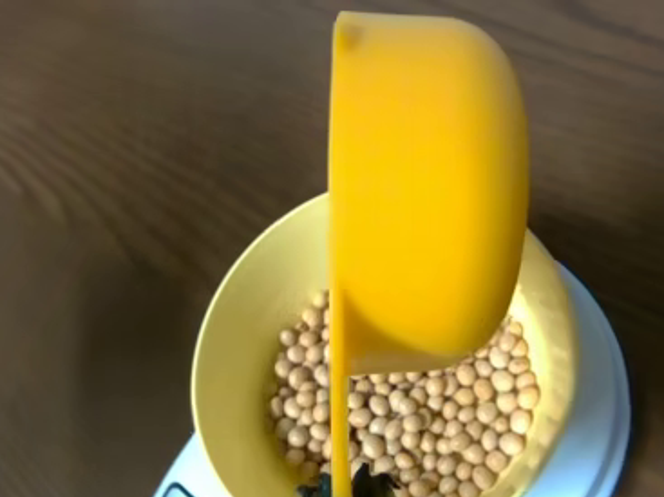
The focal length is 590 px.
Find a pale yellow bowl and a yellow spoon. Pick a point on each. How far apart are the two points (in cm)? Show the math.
Pale yellow bowl: pixel (277, 277), depth ≈ 21.3 cm
Yellow spoon: pixel (427, 127), depth ≈ 9.1 cm
Offset in the image plane ≈ 3.7 cm
Depth offset = 21.3 - 9.1 = 12.2 cm
Straight-line distance = √(offset in the image plane² + depth offset²) = √(3.7² + 12.2²) = 12.7 cm
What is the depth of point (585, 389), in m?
0.192
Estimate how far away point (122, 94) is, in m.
0.416
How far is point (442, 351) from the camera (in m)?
0.099
